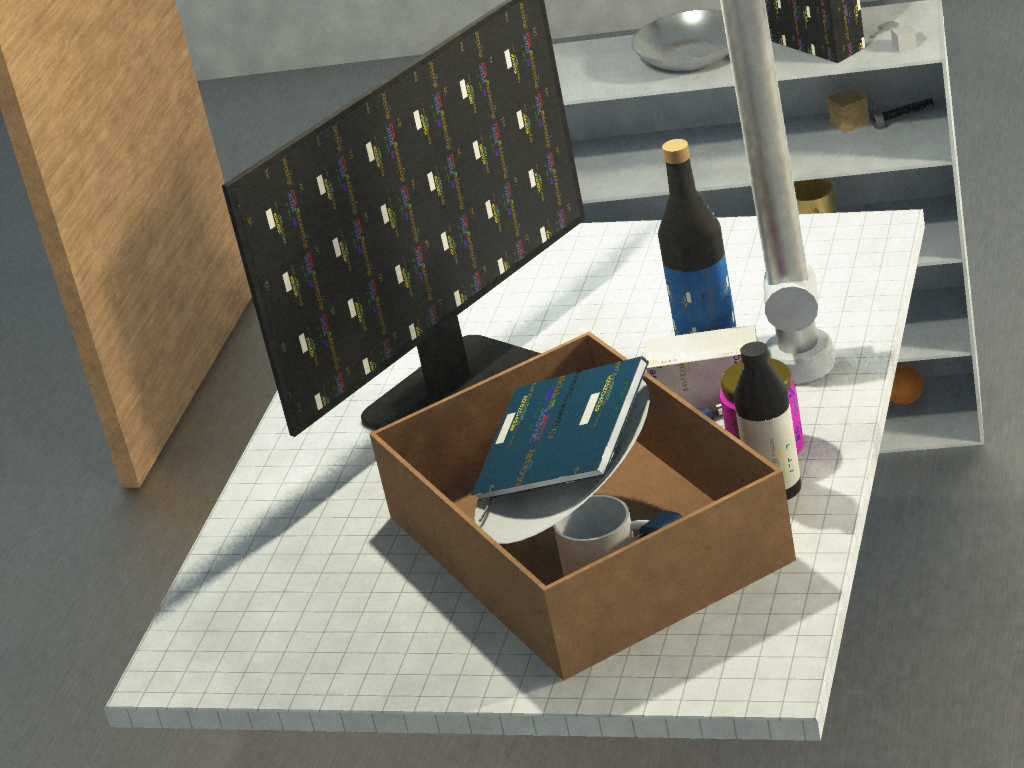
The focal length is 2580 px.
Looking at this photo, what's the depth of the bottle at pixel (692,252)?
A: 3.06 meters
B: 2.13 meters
A
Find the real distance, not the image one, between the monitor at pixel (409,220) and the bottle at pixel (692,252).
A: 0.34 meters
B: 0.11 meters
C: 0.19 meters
A
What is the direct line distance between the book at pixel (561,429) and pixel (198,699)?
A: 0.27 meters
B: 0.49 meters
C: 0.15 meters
B
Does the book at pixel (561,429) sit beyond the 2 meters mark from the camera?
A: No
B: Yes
B
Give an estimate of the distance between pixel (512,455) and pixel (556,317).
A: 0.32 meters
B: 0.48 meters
B
